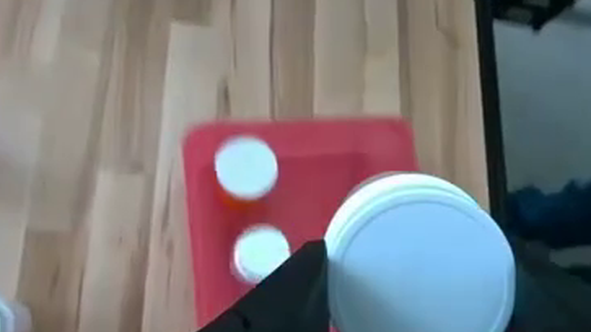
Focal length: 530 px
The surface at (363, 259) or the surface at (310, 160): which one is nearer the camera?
The surface at (363, 259).
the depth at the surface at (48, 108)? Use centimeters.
45.8 cm.
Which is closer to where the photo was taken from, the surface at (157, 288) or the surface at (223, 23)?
The surface at (157, 288).
